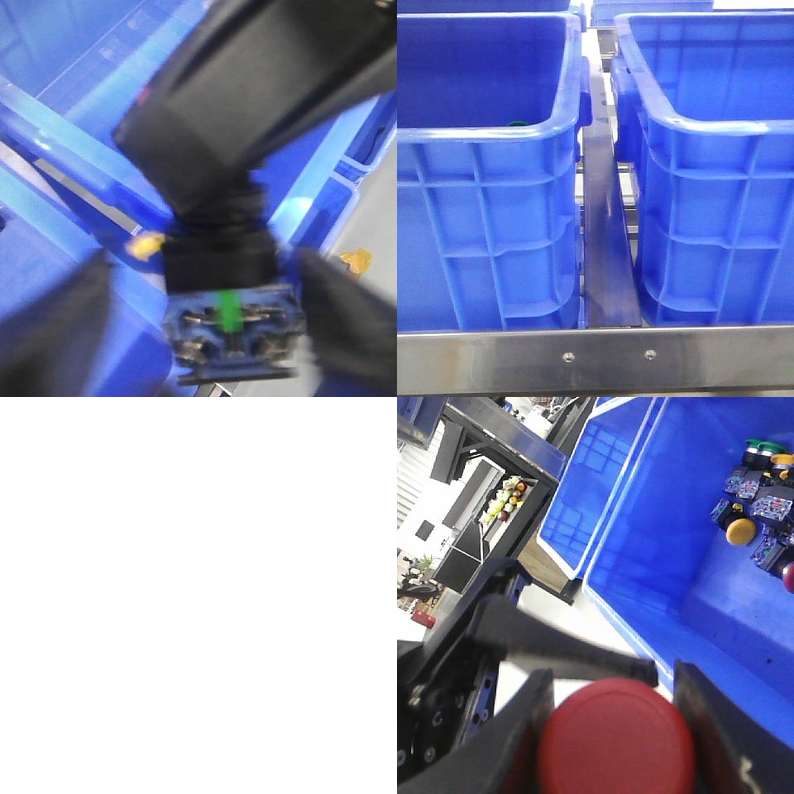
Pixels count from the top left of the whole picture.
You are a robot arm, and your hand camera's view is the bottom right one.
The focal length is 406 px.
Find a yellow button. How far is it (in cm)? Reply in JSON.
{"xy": [740, 530], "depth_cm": 52.7}
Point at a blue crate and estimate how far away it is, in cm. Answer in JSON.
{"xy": [691, 596], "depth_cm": 60.3}
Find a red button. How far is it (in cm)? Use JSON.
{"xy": [617, 745], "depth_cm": 8.7}
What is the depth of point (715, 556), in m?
0.59
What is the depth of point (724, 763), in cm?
7.2
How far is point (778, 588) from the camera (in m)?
0.47
